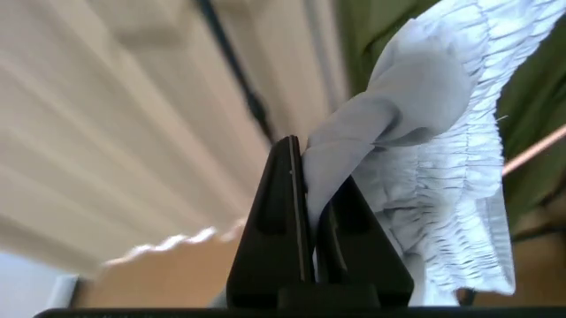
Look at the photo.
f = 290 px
Prompt: In this picture, how far from the camera is pixel (220,253)? Answer in cm.
Response: 130 cm

Prompt: In this picture, how far from the camera is pixel (137,62)? Answer in cm.
Response: 61 cm

Prompt: In this picture, how far from the camera is pixel (164,267)? Answer in cm.
Response: 135 cm

Prompt: In this picture, how far from the camera is pixel (57,111)? Answer in cm.
Response: 70 cm

